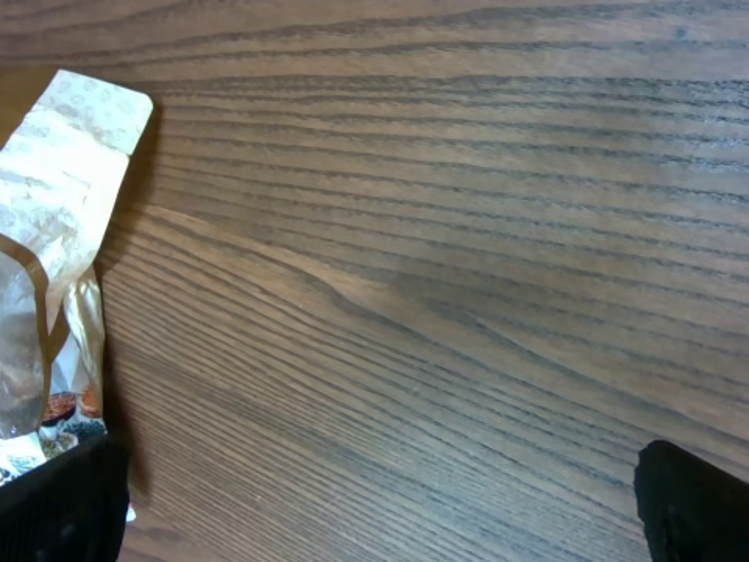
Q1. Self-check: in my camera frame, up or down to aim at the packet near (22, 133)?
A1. up

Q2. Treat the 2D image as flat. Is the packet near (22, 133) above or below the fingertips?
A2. above

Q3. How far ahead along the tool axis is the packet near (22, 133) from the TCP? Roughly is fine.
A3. 14 centimetres

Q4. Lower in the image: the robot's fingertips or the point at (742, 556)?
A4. the point at (742, 556)

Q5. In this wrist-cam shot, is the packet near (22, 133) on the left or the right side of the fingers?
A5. left

